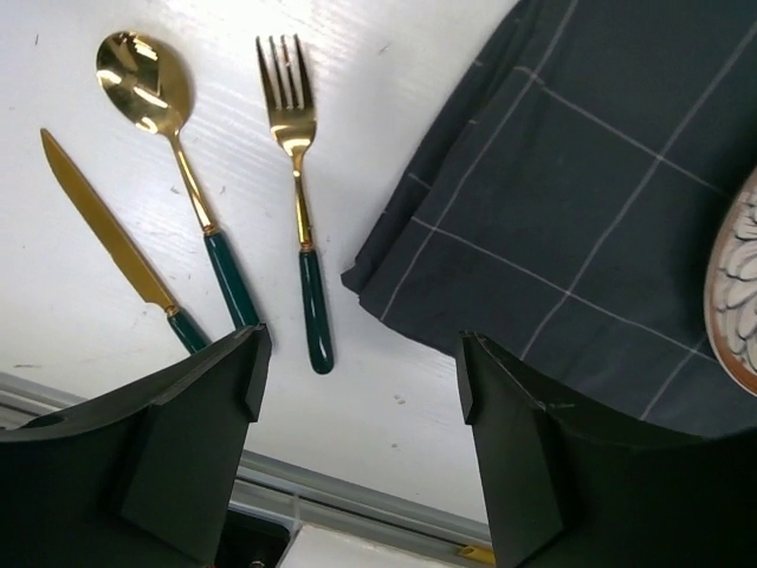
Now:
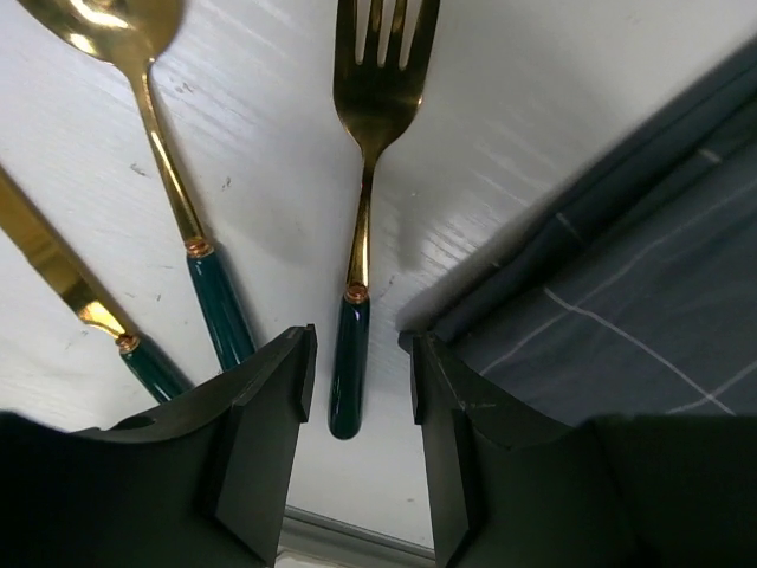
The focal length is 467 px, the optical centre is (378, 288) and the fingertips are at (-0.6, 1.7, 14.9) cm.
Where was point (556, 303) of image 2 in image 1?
[423, 226]
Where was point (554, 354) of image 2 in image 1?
[440, 269]
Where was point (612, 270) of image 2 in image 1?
[449, 199]
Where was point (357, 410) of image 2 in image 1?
[328, 343]
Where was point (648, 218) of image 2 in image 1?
[454, 161]
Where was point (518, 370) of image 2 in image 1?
[421, 285]
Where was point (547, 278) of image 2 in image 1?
[413, 212]
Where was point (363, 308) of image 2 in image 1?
[310, 255]
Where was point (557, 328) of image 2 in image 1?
[432, 246]
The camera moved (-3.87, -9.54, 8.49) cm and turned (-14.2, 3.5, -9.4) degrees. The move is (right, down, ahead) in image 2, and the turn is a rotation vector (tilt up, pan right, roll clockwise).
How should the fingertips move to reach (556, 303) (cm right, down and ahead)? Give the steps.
Same point in image 1: (423, 226)
Lens distortion: small
Without the rotation = (423, 226) rotated by (14.2, -3.5, 9.4) degrees = (416, 109)
Disparity in y = 109 − 303 = -194 px
Pixels from centre = 109 − 288 = -179 px
Depth = (focal length × move down − pixels from centre × move ahead) / disparity = (467 × (-9.54) − (-179) × 8.49) / (-194) = (-4455.18 − (-1519.71)) / (-194) = -2935.47 / (-194) = 15.1 cm
Right of the camera = (x − centre x) × depth / focal length = (556 − 378) × 15.1 / 467 = 5.8 cm
Down from the camera = (y − centre y) × depth / focal length = (303 − 288) × 15.1 / 467 = 0.5 cm
From the fingertips = (right, down, depth) − fingertips = (5.8, 0.5, 15.1) − (-0.6, 1.7, 14.9) = (6.4, -1.2, 0.2) cm
Between the fingers? no
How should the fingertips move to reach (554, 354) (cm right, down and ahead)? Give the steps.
Same point in image 1: (440, 269)
Lens distortion: small
Without the rotation = (440, 269) rotated by (14.2, -3.5, 9.4) degrees = (425, 159)
Disparity in y = 159 − 354 = -195 px
Pixels from centre = 159 − 288 = -129 px
Depth = (focal length × move down − pixels from centre × move ahead) / disparity = (467 × (-9.54) − (-129) × 8.49) / (-195) = (-4455.18 − (-1095.21)) / (-195) = -3359.97 / (-195) = 17.2 cm
Right of the camera = (x − centre x) × depth / focal length = (554 − 378) × 17.2 / 467 = 6.5 cm
Down from the camera = (y − centre y) × depth / focal length = (354 − 288) × 17.2 / 467 = 2.4 cm
From the fingertips = (right, down, depth) − fingertips = (6.5, 2.4, 17.2) − (-0.6, 1.7, 14.9) = (7.1, 0.7, 2.3) cm
Between the fingers? no
